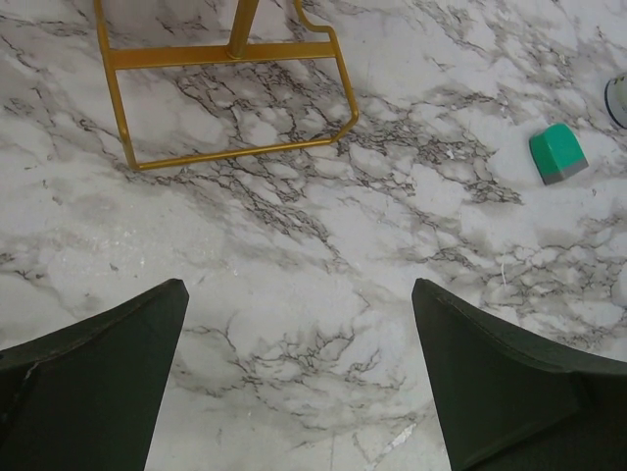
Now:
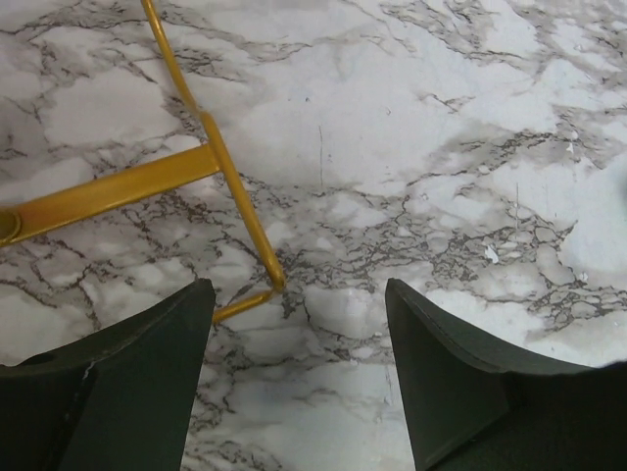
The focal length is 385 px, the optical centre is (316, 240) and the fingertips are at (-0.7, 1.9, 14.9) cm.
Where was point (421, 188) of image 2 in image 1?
[418, 108]
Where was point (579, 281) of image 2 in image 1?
[494, 181]
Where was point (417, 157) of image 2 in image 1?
[419, 91]
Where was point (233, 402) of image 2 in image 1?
[305, 192]
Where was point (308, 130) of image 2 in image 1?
[362, 59]
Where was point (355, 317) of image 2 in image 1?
[374, 166]
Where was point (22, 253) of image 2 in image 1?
[201, 83]
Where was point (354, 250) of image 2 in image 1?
[378, 131]
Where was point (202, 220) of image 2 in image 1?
[300, 92]
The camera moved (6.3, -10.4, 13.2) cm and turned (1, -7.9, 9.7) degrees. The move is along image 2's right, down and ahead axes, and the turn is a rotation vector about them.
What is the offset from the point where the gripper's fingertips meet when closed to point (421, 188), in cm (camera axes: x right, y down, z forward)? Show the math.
Same point in image 1: (418, 108)
Lens distortion: small
Without the rotation = (418, 108) rotated by (-1, 7.9, -9.7) degrees = (452, 89)
Shift in y = 89 − 188 = -99 px
Pixels from centre = 89 − 240 = -151 px
Depth = (focal length × move down − pixels from centre × move ahead) ÷ shift = (385 × (-10.4) − (-151) × 13.2) ÷ (-99) = (-4004 − (-1993.2)) ÷ (-99) = -2010.8 ÷ (-99) = 20.3 cm
Right of the camera = (x − centre x) × depth ÷ focal length = (421 − 316) × 20.3 ÷ 385 = 5.5 cm
Down from the camera = (y − centre y) × depth ÷ focal length = (188 − 240) × 20.3 ÷ 385 = -2.7 cm
Offset = (right, down, depth) − fingertips = (5.5, -2.7, 20.3) − (-0.7, 1.9, 14.9) = (6.2, -4.6, 5.4) cm
Between the fingers? no
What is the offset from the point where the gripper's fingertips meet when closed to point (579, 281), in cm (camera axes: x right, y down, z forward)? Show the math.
Same point in image 1: (494, 181)
Lens distortion: small
Without the rotation = (494, 181) rotated by (-1, 7.9, -9.7) degrees = (549, 148)
Shift in y = 148 − 281 = -133 px
Pixels from centre = 148 − 240 = -92 px
Depth = (focal length × move down − pixels from centre × move ahead) ÷ shift = (385 × (-10.4) − (-92) × 13.2) ÷ (-133) = (-4004 − (-1214.4)) ÷ (-133) = -2789.6 ÷ (-133) = 21.0 cm
Right of the camera ≈ 14.5 cm
Down from the camera ≈ 2.3 cm
Offset = (right, down, depth) − fingertips = (14.5, 2.3, 21.0) − (-0.7, 1.9, 14.9) = (15.2, 0.4, 6.1) cm
Between the fingers? no
